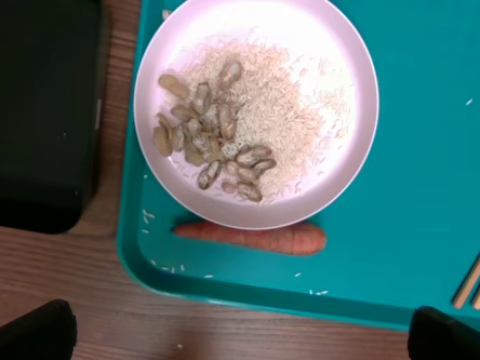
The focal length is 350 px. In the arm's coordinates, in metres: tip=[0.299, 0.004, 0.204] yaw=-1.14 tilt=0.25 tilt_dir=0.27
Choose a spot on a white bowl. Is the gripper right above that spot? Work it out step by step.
White bowl: pixel (303, 25)
Spot straight below the gripper: (231, 185)
Gap right in the picture ≈ 0.054 m
Gap up in the picture ≈ 0.126 m
Picture right, in the arm's axes = (cos(yaw), sin(yaw)) = (cos(-1.14), sin(-1.14)) = (0.418, -0.909)
Picture up, in the arm's axes = (-sin(yaw), cos(yaw)) = (0.909, 0.418)
Move = gap right · picture right + gap up · picture up = 0.054 · (0.418, -0.909) + 0.126 · (0.909, 0.418) = (0.137, 0.004) m
Target = tip + move = (0.299, 0.004) + (0.137, 0.004) = (0.436, 0.008) m
Length of the move = √(0.137² + 0.004²) = 0.137 m
Lined up (within 0.02 m)? 0.137 ≥ 0.02, so no
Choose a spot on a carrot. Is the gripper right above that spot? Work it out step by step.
Carrot: pixel (298, 239)
Spot straight below the gripper: (231, 185)
Gap right in the picture ≈ 0.055 m
Gap up in the picture ≈ -0.041 m
Picture right, in the arm's axes = (cos(yaw), sin(yaw)) = (cos(-1.14), sin(-1.14)) = (0.418, -0.909)
Picture up, in the arm's axes = (-sin(yaw), cos(yaw)) = (0.909, 0.418)
Move = gap right · picture right + gap up · picture up = 0.055 · (0.418, -0.909) + (-0.041) · (0.909, 0.418) = (-0.014, -0.067) m
Target = tip + move = (0.299, 0.004) + (-0.014, -0.067) = (0.285, -0.063) m
Length of the move = √((-0.014)² + (-0.067)²) = 0.068 m
Lined up (within 0.02 m)? 0.068 ≥ 0.02, so no
